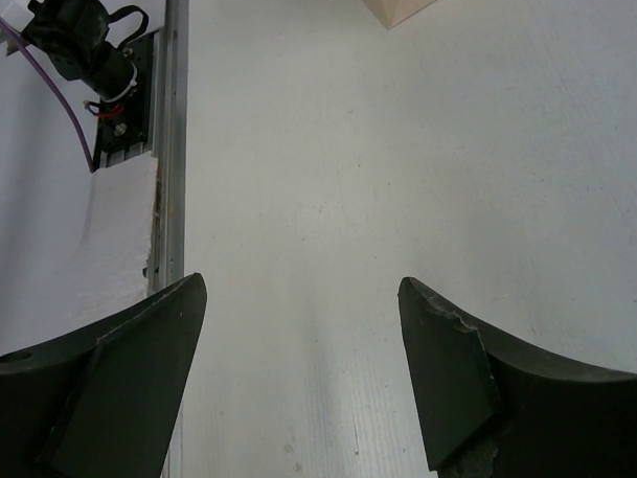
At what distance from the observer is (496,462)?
73 mm

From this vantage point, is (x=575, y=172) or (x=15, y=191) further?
(x=15, y=191)

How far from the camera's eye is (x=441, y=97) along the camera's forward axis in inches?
15.46

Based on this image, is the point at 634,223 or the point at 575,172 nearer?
the point at 634,223

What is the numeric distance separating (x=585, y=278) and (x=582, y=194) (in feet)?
0.224

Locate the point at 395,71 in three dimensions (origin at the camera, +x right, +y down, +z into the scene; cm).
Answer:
(8.0, -17.4, 42.5)

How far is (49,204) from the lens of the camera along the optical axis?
22.07 inches

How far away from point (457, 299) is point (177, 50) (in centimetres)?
51.8

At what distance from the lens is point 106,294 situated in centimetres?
44.8

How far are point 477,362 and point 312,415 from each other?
0.272 m

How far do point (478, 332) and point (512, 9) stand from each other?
42.5 centimetres

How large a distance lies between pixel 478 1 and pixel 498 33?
5.3 centimetres

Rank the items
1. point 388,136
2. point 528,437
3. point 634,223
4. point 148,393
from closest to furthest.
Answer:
point 528,437 → point 148,393 → point 634,223 → point 388,136

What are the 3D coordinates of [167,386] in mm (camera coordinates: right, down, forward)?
(-42, 41, 113)

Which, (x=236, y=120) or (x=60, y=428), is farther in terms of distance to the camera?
(x=236, y=120)

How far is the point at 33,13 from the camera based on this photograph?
437mm

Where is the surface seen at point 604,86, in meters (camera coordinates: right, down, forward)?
(0.239, -0.128, 0.339)

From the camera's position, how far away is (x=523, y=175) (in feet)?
1.103

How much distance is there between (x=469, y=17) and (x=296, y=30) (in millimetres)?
204

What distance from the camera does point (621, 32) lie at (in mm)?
352

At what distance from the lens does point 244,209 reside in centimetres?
42.7

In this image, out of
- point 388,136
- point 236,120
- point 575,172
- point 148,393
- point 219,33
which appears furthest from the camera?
point 219,33

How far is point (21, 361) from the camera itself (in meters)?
0.071
